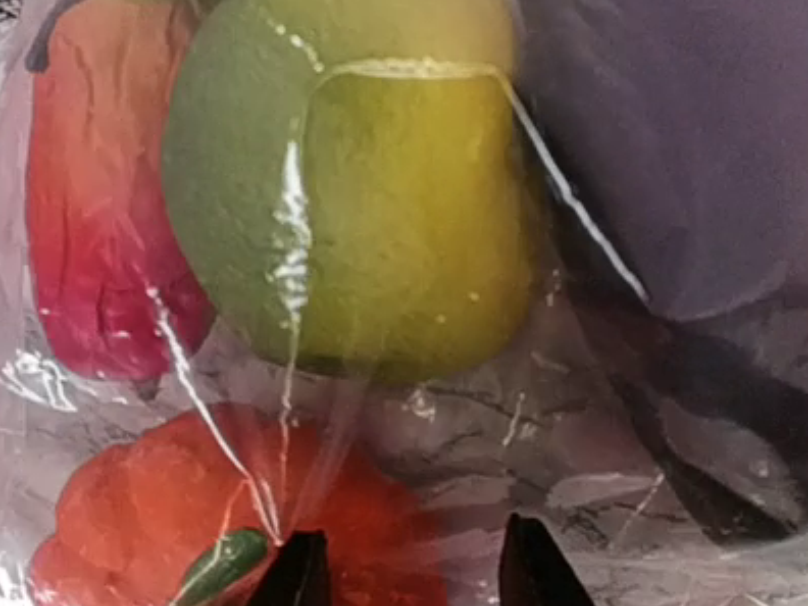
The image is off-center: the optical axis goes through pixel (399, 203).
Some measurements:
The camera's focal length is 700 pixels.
**camera frame is x right, y down, z forward. where is the orange pumpkin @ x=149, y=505, in metres?**
-0.043, 0.052, 0.109

